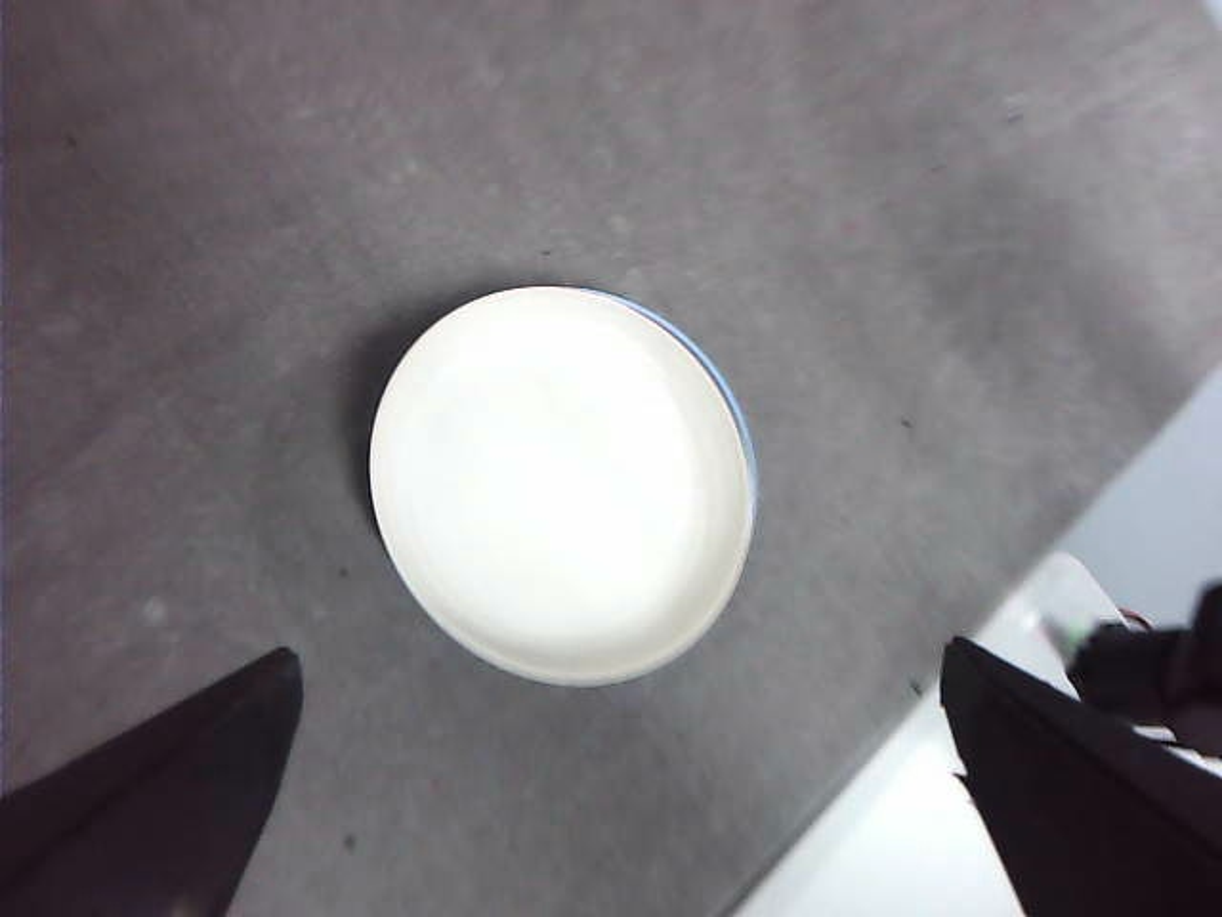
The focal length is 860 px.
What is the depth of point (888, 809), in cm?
48.7
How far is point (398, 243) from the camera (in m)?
0.46
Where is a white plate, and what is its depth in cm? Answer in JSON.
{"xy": [562, 463], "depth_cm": 45.1}
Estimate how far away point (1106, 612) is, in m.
0.56
